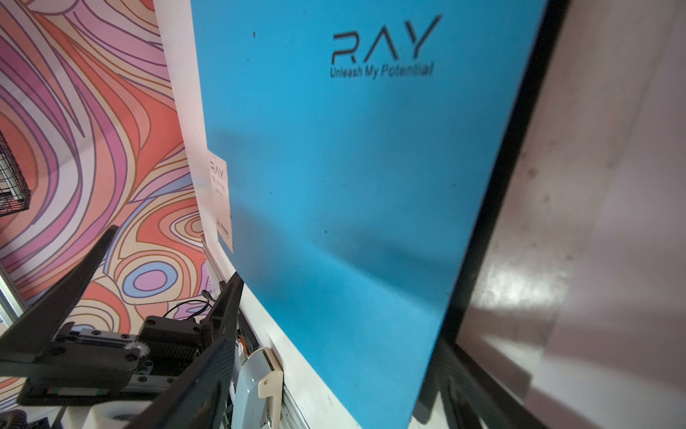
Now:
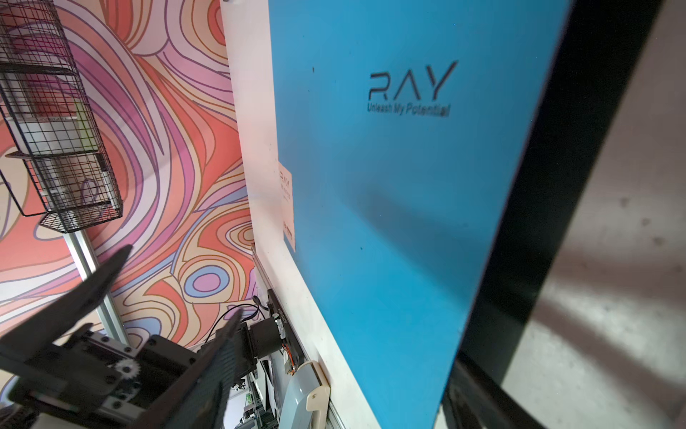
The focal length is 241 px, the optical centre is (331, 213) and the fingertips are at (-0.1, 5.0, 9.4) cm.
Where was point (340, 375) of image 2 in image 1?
[293, 359]
